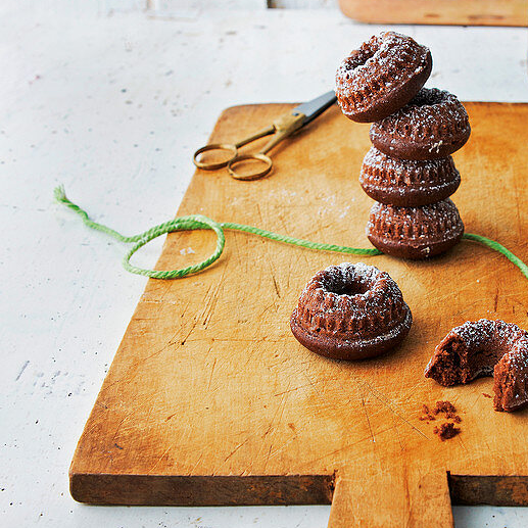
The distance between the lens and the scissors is 79.4 cm.
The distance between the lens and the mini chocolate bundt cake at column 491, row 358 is 62.4 cm.
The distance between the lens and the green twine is 70.9 cm.
